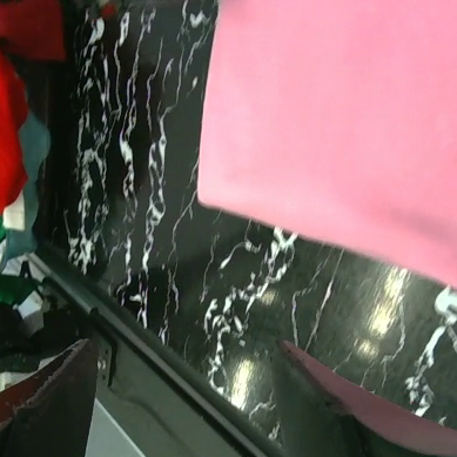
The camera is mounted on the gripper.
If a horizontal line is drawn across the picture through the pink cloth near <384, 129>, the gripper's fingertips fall below it.
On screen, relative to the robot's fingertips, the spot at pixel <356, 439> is lower.
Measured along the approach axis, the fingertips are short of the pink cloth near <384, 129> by 147mm.
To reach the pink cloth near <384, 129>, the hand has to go right.
